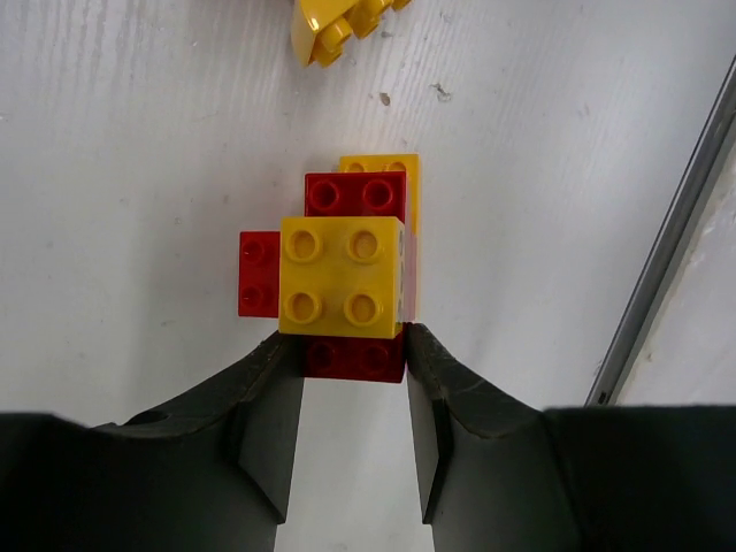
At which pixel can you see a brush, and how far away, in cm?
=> Not in this picture.
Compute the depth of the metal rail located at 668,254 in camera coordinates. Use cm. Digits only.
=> 29.6
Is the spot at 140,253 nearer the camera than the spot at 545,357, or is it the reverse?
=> spot at 140,253
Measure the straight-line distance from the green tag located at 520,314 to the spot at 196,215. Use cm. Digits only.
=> Not in this picture.
